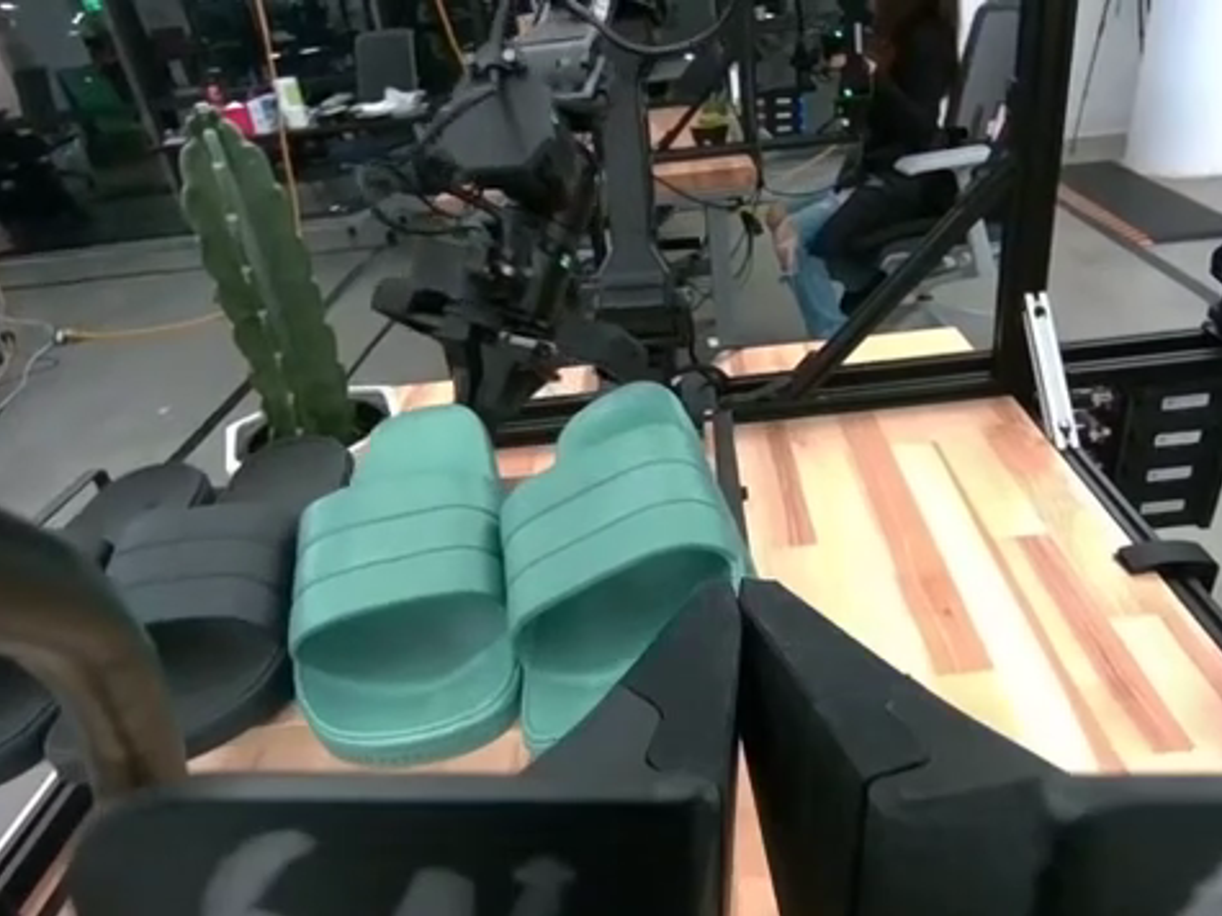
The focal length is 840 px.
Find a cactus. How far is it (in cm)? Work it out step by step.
Pixel: (258, 271)
Opposite edges: (219, 295), (310, 258)
Span in pixels = √((310 - 219)² + (295 - 258)²) = 98 px
Actual span ≈ 6.6 cm
Depth = focal length · actual span / span in pixels = 840 · 6.6 / 98 = 56.6 cm
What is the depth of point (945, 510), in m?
0.699
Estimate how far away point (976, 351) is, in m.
0.906
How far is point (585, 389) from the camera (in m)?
0.982
